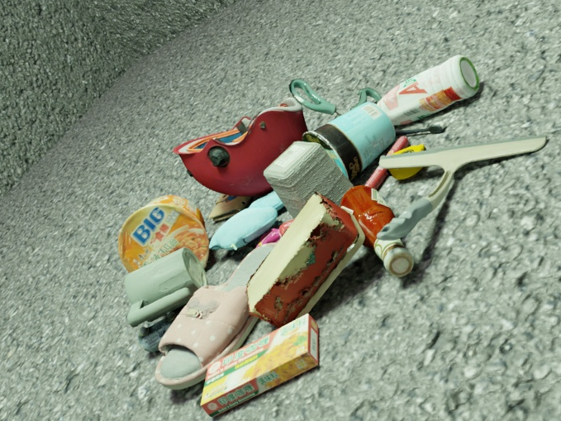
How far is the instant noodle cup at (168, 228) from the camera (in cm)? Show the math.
Edges: (117, 238), (208, 238)
Physical span ~ 15.7 cm
Apparent span = 208 - 117 = 91 px
Focal length ~ 760 px
Distance from the camera = focal length * physical span / apparent span = 760 * 15.7 / 91 = 131.1 cm
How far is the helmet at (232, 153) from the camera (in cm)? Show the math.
Edges: (189, 175), (306, 124)
Physical span ~ 22.5 cm
Apparent span = sqrt((306 - 189)**2 + (175 - 124)**2) = 128 px
Distance from the camera = focal length * physical span / apparent span = 760 * 22.5 / 128 = 133.6 cm
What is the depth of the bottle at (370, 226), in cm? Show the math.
Edges: (353, 186), (406, 276)
Physical span ~ 13.4 cm
Apparent span = sqrt((406 - 353)**2 + (276 - 186)**2) = 104 px
Distance from the camera = focal length * physical span / apparent span = 760 * 13.4 / 104 = 97.9 cm
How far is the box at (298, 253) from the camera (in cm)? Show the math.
Edges: (346, 208), (260, 319)
Physical span ~ 17.8 cm
Apparent span = sqrt((346 - 260)**2 + (319 - 208)**2) = 140 px
Distance from the camera = focal length * physical span / apparent span = 760 * 17.8 / 140 = 96.6 cm
